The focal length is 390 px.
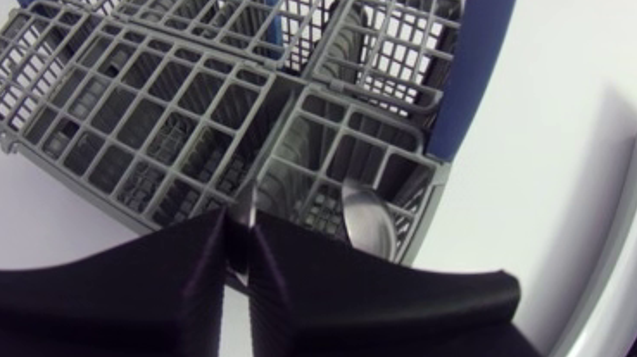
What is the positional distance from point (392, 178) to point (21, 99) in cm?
14.9

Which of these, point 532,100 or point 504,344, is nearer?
point 504,344

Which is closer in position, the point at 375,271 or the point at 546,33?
the point at 375,271

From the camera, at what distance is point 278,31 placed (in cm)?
14.7

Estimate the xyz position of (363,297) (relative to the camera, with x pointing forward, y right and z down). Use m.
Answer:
(0.051, 0.006, 0.016)

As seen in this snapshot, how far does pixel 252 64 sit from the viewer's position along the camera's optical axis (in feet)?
0.42

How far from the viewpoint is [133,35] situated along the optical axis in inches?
5.38

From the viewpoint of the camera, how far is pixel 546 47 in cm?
30.4

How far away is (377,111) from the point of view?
12.4cm

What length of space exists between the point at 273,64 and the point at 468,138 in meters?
0.19

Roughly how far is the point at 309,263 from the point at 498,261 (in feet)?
0.70

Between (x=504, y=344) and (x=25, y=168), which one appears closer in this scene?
(x=504, y=344)

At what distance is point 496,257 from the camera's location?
0.24 meters

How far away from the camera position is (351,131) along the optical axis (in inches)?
4.76

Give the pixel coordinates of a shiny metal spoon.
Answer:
(366, 218)

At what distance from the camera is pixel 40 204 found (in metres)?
0.24

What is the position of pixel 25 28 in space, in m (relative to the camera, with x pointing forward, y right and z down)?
(0.144, -0.144, -0.071)

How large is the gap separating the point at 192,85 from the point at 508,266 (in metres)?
0.22
